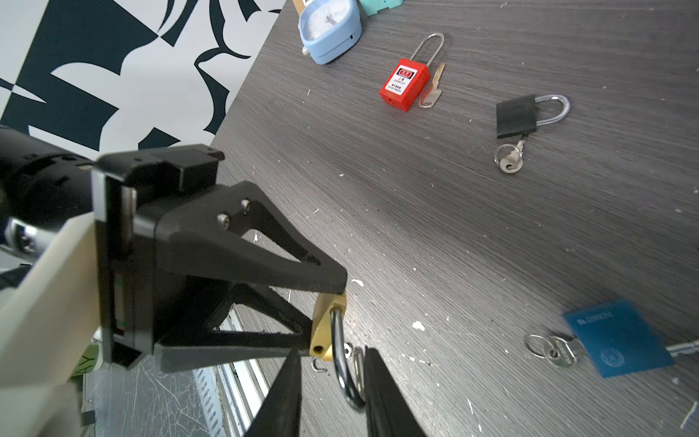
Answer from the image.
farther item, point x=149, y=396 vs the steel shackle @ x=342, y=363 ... point x=149, y=396
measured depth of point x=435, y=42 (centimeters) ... 29.6
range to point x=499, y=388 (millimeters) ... 188
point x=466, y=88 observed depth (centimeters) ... 26.0
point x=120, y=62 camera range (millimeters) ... 487
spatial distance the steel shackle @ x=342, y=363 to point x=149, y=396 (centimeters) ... 55.7
